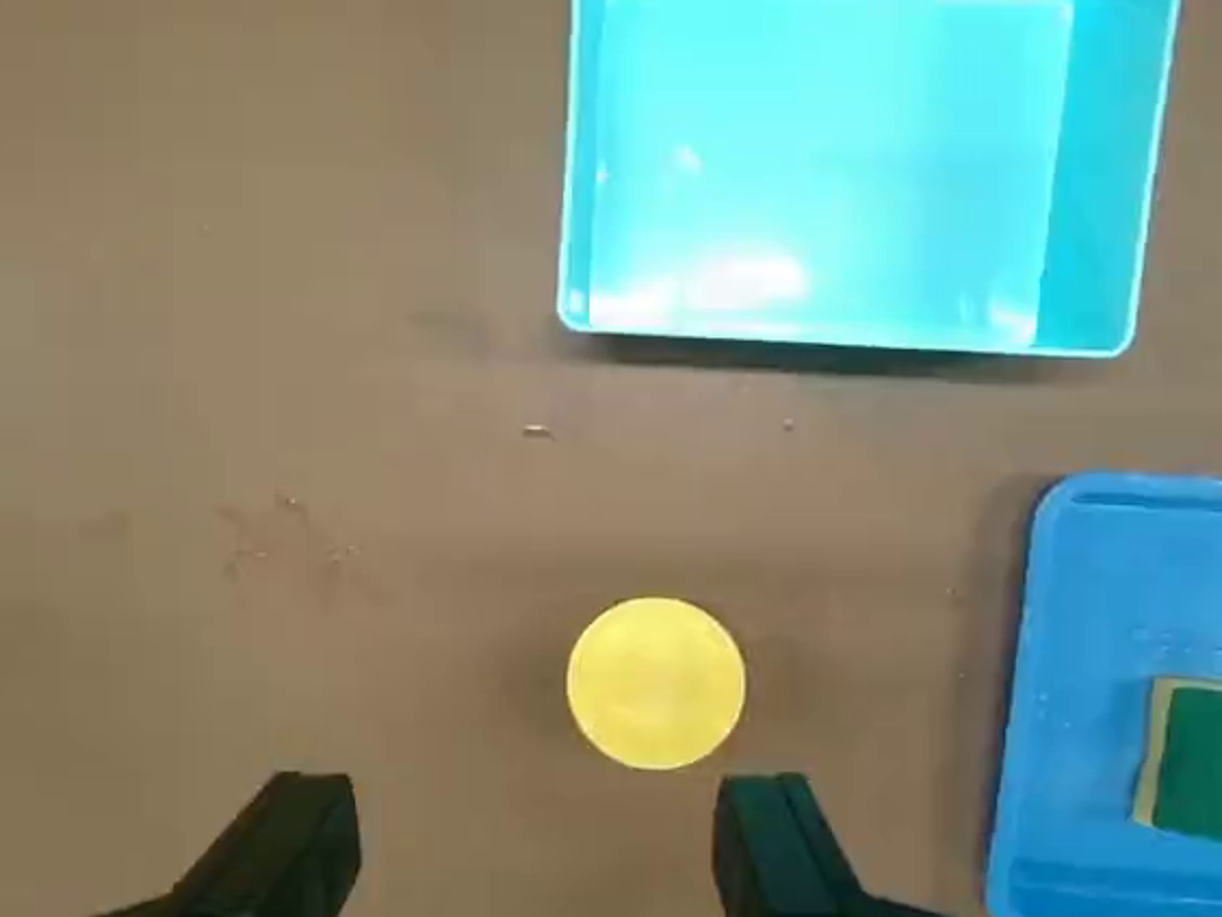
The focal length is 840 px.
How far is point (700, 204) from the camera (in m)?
0.550
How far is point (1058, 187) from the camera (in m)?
0.527
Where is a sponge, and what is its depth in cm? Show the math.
Location: (1207, 727)
Endpoints: (1195, 834), (1215, 682)
Size in the image = sqrt((1215 - 1195)^2 + (834 - 682)^2) = 153 px
Physical size ≈ 10.4 cm
Distance from the camera = focal length * physical size / size in the image = 840 * 10.4 / 153 = 57.1 cm
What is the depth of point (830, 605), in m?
0.586
